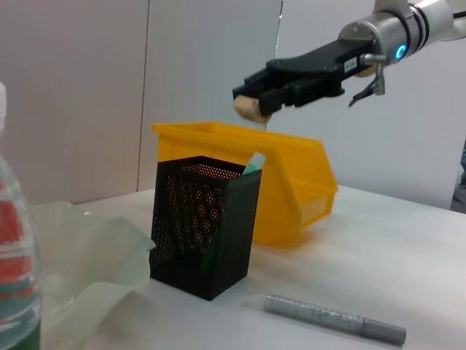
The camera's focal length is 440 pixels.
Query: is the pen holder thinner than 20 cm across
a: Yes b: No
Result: a: Yes
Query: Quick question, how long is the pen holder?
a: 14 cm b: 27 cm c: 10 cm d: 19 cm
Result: a: 14 cm
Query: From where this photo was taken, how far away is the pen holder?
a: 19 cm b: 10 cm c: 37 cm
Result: c: 37 cm
